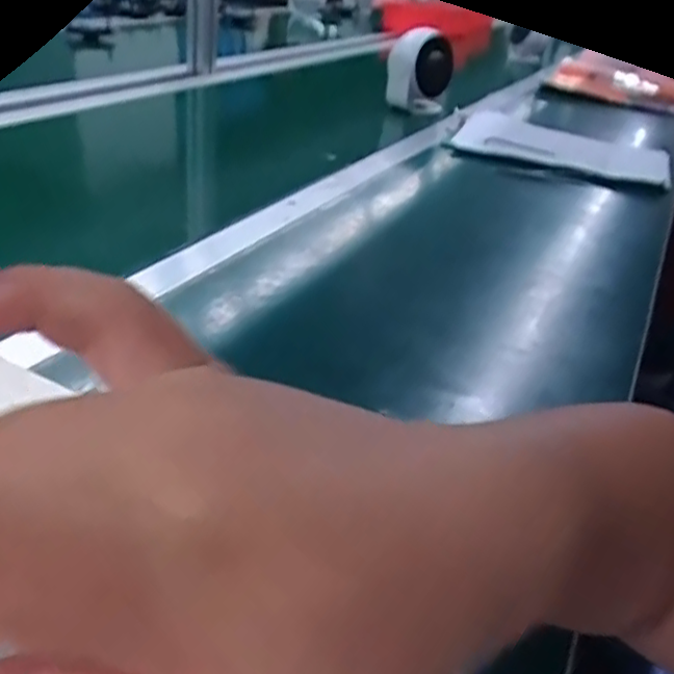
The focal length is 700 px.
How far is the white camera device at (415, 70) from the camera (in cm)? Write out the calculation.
Edge pixels: (419, 27), (419, 114)
Real span ≈ 14.9 cm
Span in pixels = 114 − 27 = 87 px
Depth = focal length × real span / span in pixels = 700 × 14.9 / 87 = 119.9 cm
